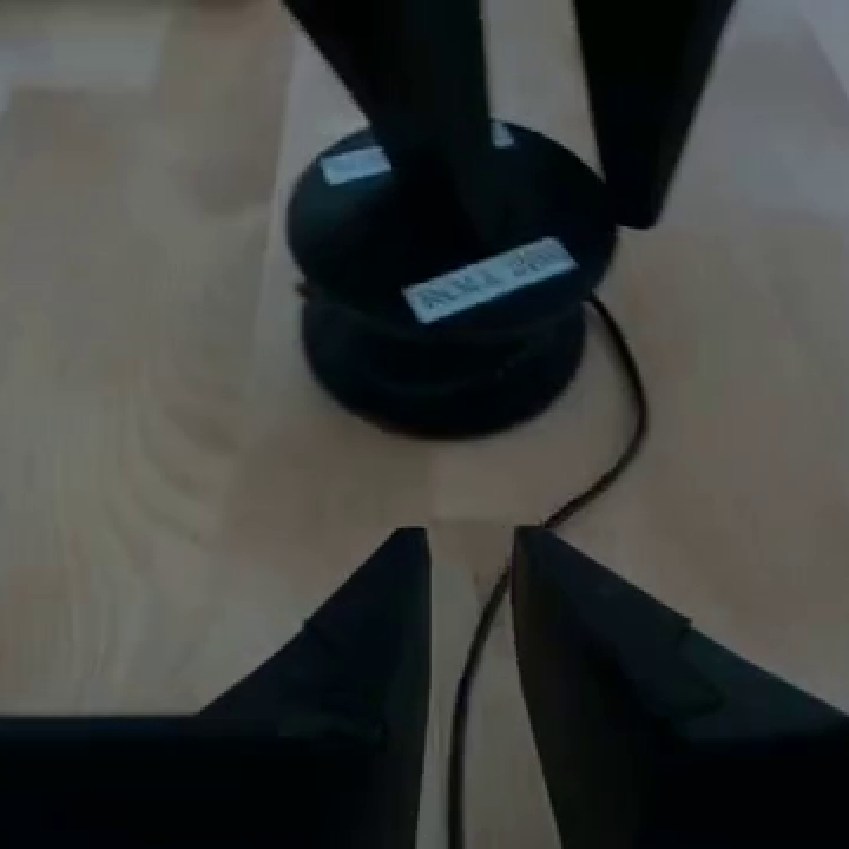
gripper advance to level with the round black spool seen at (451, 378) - 0.054 meters
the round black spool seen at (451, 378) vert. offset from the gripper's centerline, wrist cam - 0.011 meters up
